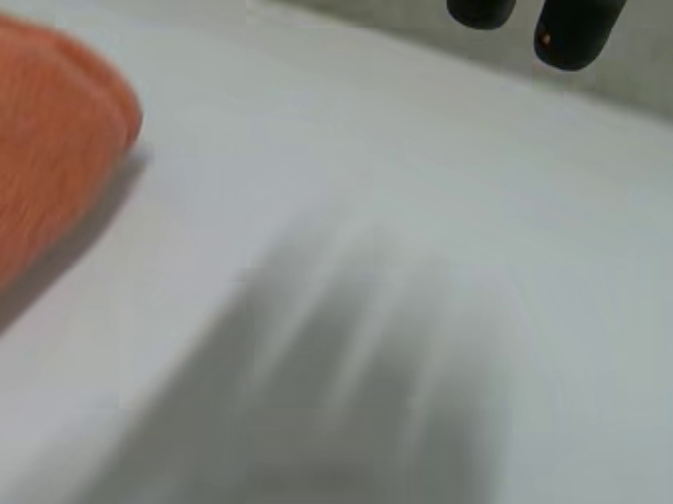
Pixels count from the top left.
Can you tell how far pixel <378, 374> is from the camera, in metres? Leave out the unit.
0.252

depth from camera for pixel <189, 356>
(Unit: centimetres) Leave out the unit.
23.5

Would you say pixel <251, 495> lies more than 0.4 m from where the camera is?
No.

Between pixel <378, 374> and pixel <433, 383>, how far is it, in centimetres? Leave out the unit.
1.8

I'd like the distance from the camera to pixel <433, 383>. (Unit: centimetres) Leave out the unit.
25.6

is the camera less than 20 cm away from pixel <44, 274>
No.

